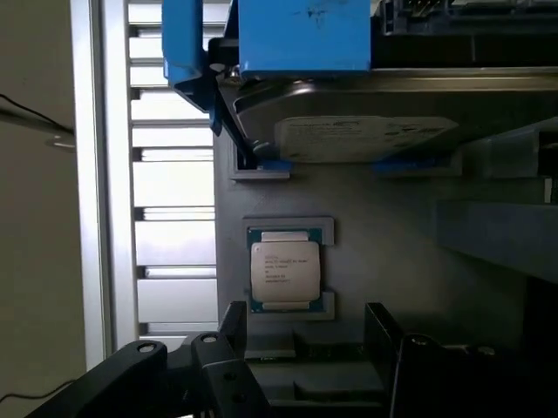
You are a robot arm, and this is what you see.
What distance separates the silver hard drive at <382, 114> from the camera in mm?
94
